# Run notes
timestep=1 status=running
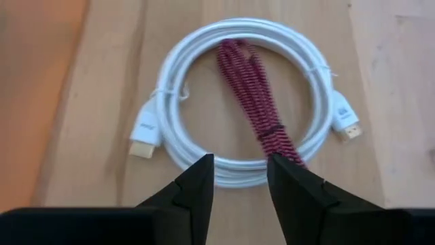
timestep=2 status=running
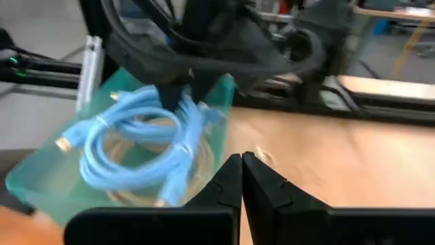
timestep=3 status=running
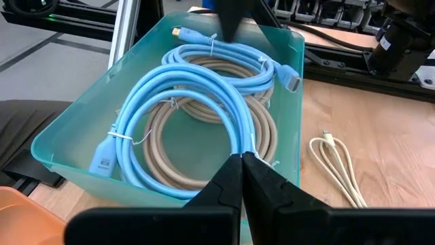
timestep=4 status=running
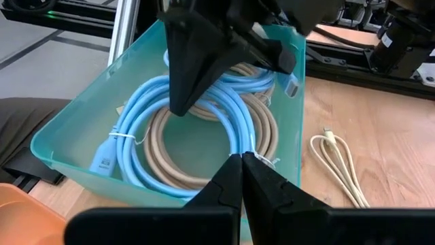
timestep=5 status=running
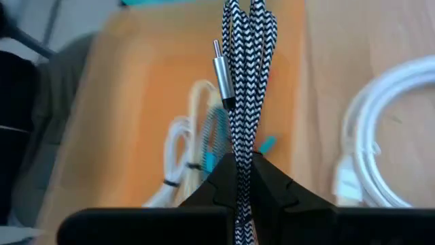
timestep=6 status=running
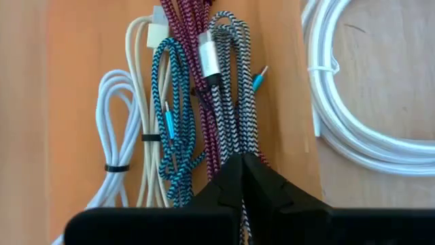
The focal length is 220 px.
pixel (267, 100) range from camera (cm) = 13.6
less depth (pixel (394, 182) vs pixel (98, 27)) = pixel (394, 182)
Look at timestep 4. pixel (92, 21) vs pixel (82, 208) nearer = pixel (82, 208)
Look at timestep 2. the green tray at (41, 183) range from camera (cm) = 22.5
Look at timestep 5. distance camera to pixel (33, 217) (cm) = 44.4
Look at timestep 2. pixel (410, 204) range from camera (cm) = 26.7
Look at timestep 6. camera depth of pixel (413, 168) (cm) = 10.8
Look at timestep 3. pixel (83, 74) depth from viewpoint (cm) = 138.6
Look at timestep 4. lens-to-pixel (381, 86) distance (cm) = 29.9
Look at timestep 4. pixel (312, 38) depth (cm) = 39.4
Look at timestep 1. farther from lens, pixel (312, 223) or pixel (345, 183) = pixel (345, 183)
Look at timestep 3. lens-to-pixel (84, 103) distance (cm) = 18.5
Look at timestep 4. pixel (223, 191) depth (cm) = 6.6
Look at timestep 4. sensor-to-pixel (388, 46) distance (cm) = 28.2
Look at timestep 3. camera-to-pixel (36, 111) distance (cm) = 49.3
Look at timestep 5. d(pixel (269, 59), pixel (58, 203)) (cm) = 28.6
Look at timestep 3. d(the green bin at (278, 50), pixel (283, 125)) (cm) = 10.5
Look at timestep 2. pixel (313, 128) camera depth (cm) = 37.4
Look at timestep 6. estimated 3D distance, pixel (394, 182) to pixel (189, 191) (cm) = 11.6
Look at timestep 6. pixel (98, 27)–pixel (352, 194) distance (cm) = 20.8
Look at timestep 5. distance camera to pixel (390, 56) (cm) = 18.2
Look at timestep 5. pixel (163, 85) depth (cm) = 25.5
